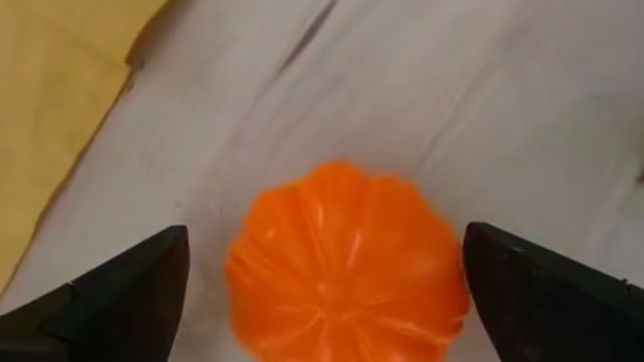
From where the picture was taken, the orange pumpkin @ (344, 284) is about 3.5 in away.
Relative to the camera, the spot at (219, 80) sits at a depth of 4.7 in.
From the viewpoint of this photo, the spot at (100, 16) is 4.8 in away.
